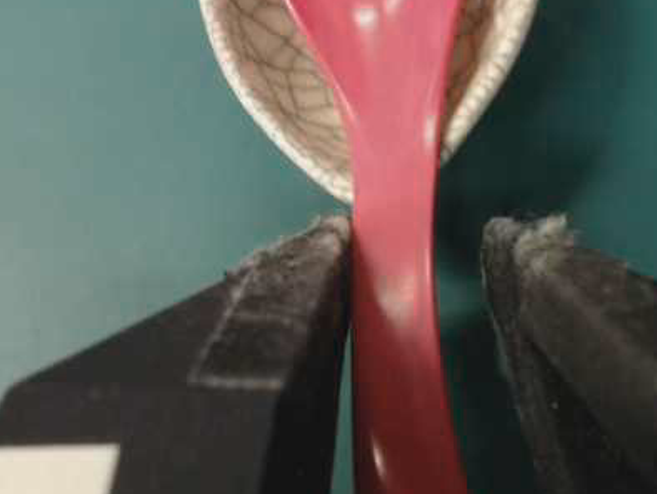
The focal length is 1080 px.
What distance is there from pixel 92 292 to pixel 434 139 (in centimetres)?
7.2

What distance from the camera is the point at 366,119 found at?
0.18 meters

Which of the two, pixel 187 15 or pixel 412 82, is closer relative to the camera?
pixel 412 82

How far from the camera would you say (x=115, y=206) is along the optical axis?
0.21 meters

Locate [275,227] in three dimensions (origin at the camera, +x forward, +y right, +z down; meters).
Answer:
(0.201, -0.010, -0.004)

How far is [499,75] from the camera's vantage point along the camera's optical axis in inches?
6.99

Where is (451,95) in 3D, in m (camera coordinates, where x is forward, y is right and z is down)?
(0.184, 0.021, -0.026)

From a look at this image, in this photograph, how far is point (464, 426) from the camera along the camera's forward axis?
7.11 inches

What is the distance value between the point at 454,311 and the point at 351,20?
54mm

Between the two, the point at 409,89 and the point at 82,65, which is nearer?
the point at 409,89

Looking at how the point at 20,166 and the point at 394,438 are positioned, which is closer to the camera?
the point at 394,438

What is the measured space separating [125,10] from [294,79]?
0.167 ft

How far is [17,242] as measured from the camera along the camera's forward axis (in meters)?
0.21

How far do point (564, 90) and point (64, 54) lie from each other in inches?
4.05

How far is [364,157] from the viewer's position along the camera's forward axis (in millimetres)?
176

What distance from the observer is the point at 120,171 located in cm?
21.2

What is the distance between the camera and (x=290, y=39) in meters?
0.20

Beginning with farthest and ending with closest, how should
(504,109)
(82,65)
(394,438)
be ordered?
(82,65), (504,109), (394,438)

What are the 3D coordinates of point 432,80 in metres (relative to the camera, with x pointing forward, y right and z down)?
(0.179, 0.017, -0.028)

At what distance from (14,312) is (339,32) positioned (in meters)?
0.08

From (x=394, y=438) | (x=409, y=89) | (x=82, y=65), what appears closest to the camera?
(x=394, y=438)

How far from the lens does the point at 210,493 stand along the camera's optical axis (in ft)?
0.26
